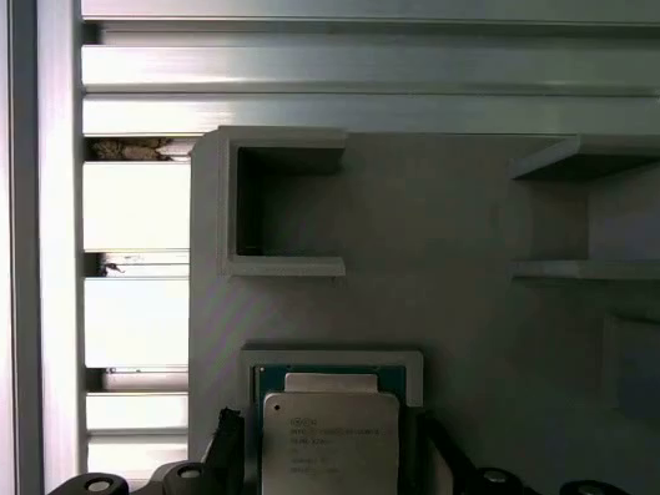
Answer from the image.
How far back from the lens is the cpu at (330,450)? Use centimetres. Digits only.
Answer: 14.8
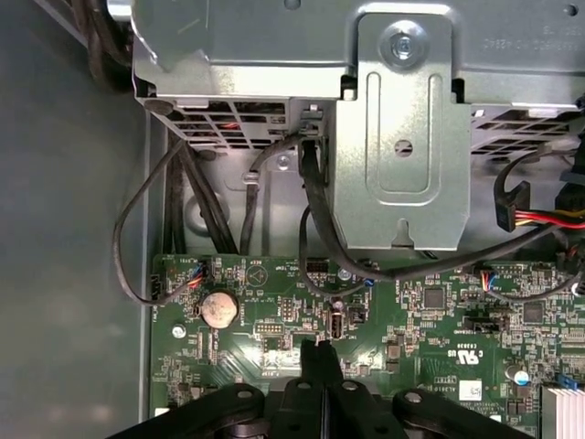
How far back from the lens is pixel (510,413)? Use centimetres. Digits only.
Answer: 21.0
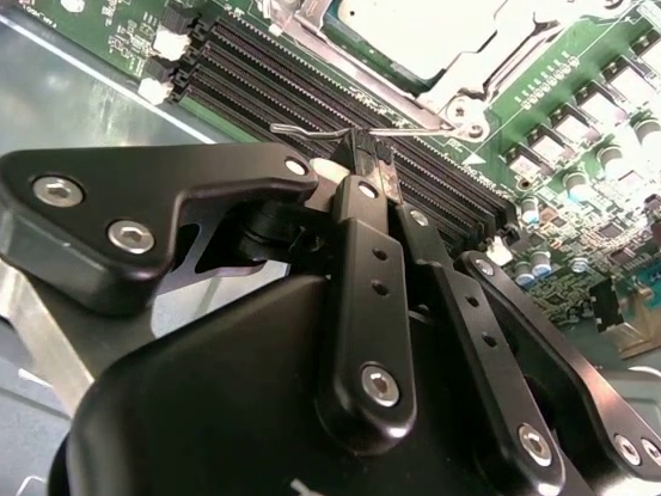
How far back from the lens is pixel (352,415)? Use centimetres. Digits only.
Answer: 6.5
